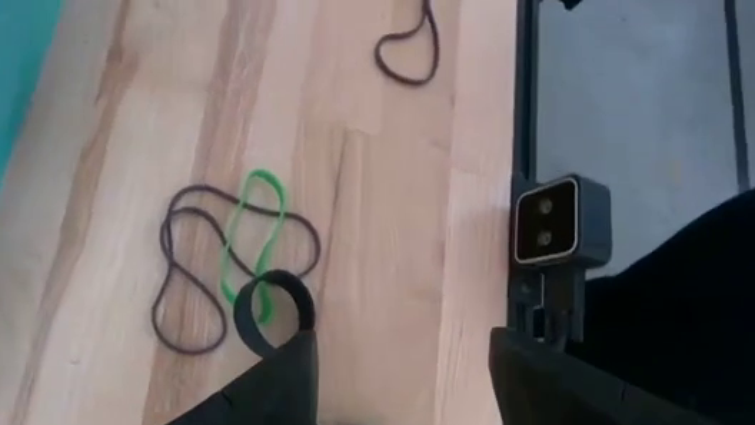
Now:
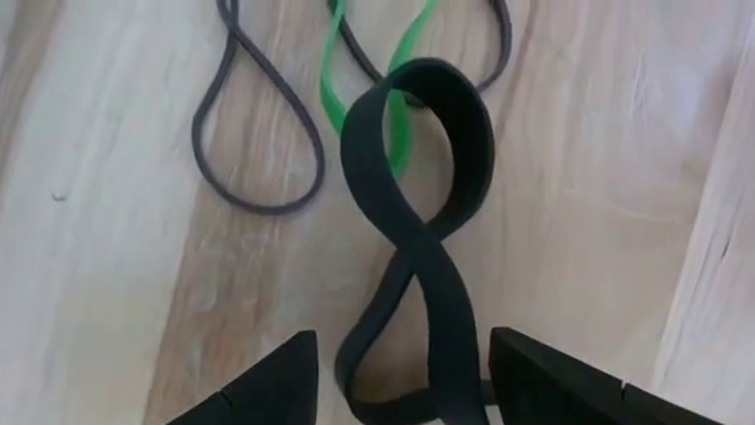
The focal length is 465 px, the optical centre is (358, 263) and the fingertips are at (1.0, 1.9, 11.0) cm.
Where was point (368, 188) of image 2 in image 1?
[247, 334]
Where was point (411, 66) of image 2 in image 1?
[266, 273]
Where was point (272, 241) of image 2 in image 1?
[199, 370]
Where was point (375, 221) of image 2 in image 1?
[254, 351]
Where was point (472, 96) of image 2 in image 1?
[300, 280]
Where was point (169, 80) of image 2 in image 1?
[136, 291]
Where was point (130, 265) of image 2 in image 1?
[118, 394]
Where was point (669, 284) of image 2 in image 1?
[432, 360]
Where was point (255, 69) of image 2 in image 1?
[183, 278]
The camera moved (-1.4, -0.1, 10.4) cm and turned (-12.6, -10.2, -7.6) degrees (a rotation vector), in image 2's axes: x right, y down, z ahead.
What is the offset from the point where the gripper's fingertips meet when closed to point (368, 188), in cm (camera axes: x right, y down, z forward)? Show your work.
Match in image 1: (247, 334)
Lens distortion: small, but the point shifts too little to triangulate reliably
Estimated depth ~ 9.8 cm
Right of the camera = (x - centre x) * depth / focal length = (368 - 358) * 9.8 / 465 = 0.2 cm
Down from the camera = (y - centre y) * depth / focal length = (188 - 263) * 9.8 / 465 = -1.6 cm
From the fingertips = (right, down, depth) - fingertips = (0.2, -1.6, 9.8) - (1.0, 1.9, 11.0) = (-0.8, -3.5, -1.2) cm
Is that point where the fingertips would close? no
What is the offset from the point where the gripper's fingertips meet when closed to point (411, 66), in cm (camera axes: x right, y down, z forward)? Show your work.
Match in image 1: (266, 273)
Lens distortion: small
Corrected for the turn = (266, 273) rotated by (12.6, 10.2, 7.6) degrees = (355, 163)
Disparity in y = 163 - 66 = 97 px
Pixels from centre = 163 - 263 = -100 px
Depth = (focal length * move down - pixels from centre * move ahead) / disparity = (465 * (-0.1) - (-100) * 10.4) / 97 = (-46.5 - (-1040)) / 97 = 993.5 / 97 = 10.2 cm
Right of the camera = (x - centre x) * depth / focal length = (411 - 358) * 10.2 / 465 = 1.2 cm
Down from the camera = (y - centre y) * depth / focal length = (66 - 263) * 10.2 / 465 = -4.3 cm
From the fingertips = (right, down, depth) - fingertips = (1.2, -4.3, 10.2) - (1.0, 1.9, 11.0) = (0.2, -6.2, -0.8) cm
Is that point where the fingertips would close? no
